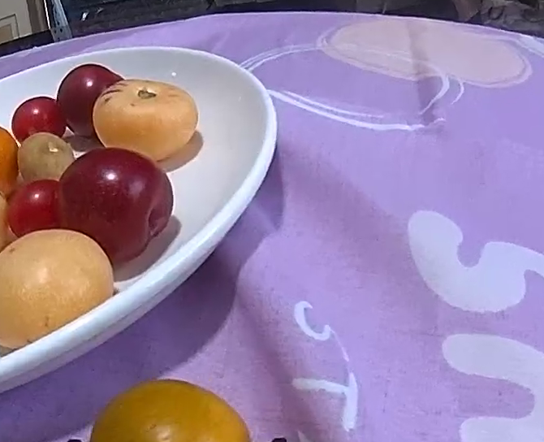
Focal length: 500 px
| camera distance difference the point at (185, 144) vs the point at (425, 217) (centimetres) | 5.0 |
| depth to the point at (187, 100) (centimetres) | 22.1 |
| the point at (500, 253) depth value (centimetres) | 17.6 |
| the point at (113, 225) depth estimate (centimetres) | 15.8 |
